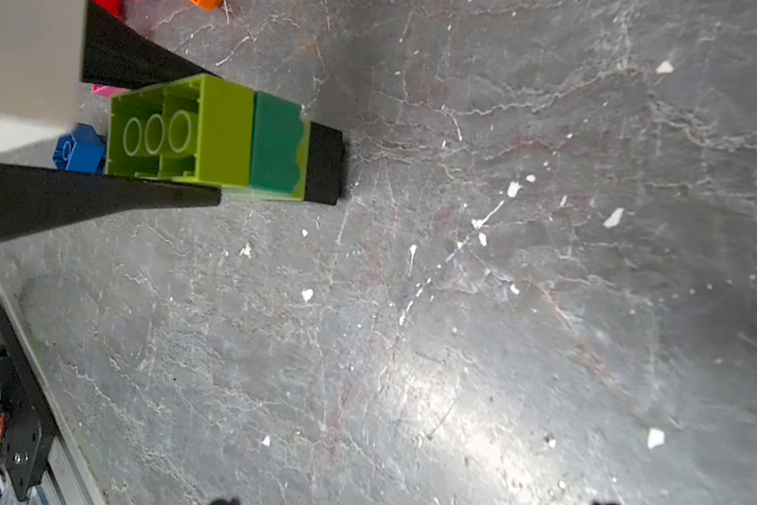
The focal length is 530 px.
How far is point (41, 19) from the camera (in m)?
0.081
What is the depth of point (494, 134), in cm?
19.5
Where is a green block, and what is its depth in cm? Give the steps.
Location: (179, 126)
Opposite edges: (110, 122), (252, 133)
Apparent size = sqrt((252 - 110)**2 + (133 - 122)**2) = 142 px
Physical size ~ 5.2 cm
Depth = focal length * physical size / apparent size = 530 * 5.2 / 142 = 19.4 cm
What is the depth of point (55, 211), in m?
0.149
